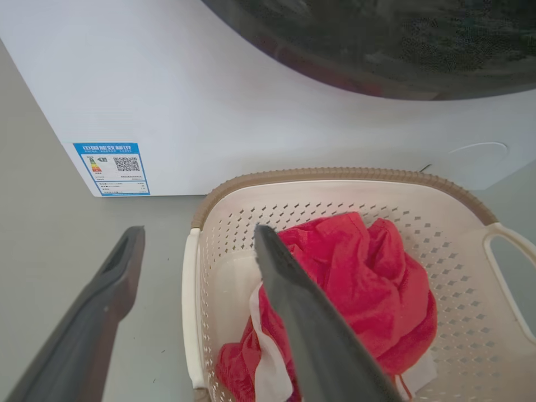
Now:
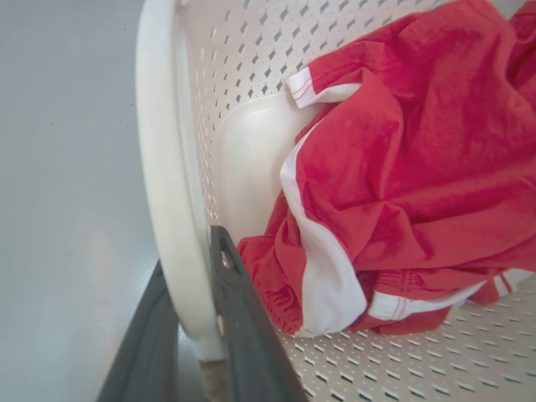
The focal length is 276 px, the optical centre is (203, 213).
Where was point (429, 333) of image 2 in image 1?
out of view
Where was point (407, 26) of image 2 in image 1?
moved
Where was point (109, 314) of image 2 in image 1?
out of view
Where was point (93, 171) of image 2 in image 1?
out of view
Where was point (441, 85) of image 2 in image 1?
moved
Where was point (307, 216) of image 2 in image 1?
moved
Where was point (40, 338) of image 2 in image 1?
out of view
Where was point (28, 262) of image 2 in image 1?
out of view
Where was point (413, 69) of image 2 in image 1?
moved
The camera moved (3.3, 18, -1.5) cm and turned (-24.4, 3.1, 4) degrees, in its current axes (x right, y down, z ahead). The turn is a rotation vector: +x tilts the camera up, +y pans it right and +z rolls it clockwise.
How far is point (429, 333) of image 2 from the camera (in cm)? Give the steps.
In image 1: out of view, so can't triangulate
Depth ~ 16.0 cm
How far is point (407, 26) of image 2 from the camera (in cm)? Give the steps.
In image 1: it moved, so can't triangulate
Depth ~ 16.2 cm
